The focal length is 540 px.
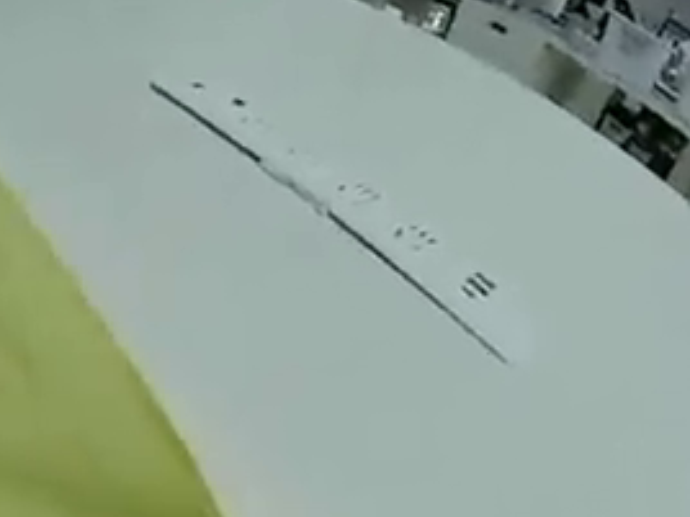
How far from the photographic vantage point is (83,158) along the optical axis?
0.832ft

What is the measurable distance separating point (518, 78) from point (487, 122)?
162.8 cm

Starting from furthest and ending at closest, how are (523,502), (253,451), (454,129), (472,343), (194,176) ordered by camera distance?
(454,129) → (194,176) → (472,343) → (523,502) → (253,451)

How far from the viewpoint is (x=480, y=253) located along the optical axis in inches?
12.17

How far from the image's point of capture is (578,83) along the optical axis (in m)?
2.452

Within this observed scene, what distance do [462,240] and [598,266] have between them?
0.128 meters

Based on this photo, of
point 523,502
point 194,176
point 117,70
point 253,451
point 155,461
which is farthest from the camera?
point 117,70

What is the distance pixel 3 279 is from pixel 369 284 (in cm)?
15.7

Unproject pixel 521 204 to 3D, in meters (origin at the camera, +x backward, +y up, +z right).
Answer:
(-0.393, 0.041, 0.133)

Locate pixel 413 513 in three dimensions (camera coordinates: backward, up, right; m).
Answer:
(-0.162, -0.081, 0.025)

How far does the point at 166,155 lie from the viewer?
27.8 centimetres

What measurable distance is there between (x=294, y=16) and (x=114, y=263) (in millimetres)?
543

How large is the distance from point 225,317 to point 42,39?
1.101ft

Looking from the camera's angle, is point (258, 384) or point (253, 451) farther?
point (258, 384)

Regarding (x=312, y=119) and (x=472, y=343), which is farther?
(x=312, y=119)

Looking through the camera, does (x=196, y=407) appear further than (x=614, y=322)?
No

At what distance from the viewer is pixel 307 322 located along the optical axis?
21.5 cm

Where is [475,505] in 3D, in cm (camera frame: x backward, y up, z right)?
(-17.2, -8.4, 4.8)

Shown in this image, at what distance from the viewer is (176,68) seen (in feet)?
1.267

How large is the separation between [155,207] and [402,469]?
0.521 ft

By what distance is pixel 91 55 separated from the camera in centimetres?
36.8

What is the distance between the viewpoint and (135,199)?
240 millimetres

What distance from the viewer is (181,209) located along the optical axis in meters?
0.245
